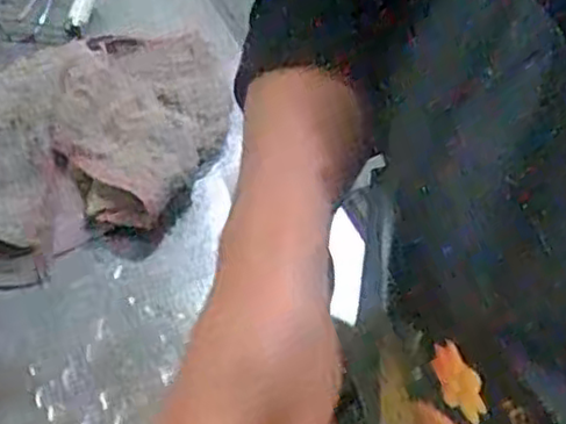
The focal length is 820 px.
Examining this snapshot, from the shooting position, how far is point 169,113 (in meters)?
0.589

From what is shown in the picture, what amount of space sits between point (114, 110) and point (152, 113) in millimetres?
28

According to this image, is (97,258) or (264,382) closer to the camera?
(264,382)

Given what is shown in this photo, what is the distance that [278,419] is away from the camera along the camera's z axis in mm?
274

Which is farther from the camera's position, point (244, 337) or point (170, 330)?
point (170, 330)

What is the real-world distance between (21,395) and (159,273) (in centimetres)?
11.4

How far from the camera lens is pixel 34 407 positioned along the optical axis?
480 mm

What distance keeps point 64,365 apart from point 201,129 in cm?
19.7

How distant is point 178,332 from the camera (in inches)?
20.03

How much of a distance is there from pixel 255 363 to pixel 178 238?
0.931 ft

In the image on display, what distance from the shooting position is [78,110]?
57.1 cm

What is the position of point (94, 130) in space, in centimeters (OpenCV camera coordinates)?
(-13.0, -5.6, 56.6)

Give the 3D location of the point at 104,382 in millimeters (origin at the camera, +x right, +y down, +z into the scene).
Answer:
(-107, 102, 488)

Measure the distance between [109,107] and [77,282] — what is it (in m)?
0.130

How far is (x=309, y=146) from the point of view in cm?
33.0

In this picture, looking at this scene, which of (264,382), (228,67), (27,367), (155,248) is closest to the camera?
(264,382)

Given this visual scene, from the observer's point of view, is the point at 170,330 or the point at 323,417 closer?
the point at 323,417

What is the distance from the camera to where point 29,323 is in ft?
1.700

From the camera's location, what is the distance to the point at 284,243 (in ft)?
1.015

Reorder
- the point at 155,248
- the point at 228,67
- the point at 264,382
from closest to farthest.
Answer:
1. the point at 264,382
2. the point at 155,248
3. the point at 228,67

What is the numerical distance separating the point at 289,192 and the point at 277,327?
0.196 ft

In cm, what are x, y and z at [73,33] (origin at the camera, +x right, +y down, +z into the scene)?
(-17.3, -14.8, 67.8)

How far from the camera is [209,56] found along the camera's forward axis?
0.656 meters
